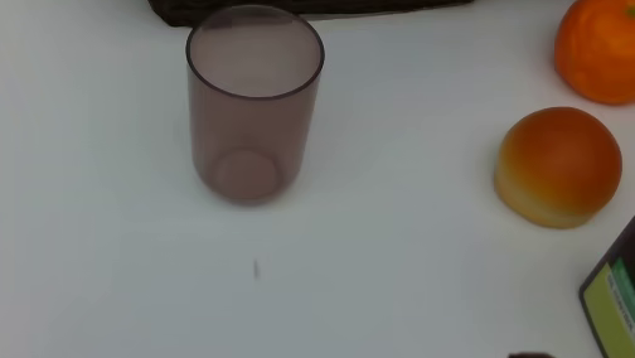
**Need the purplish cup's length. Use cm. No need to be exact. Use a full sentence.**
Physically, the purplish cup is about 11 cm in length.

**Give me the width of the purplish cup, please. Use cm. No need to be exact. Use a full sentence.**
The estimated width of the purplish cup is 6 cm.

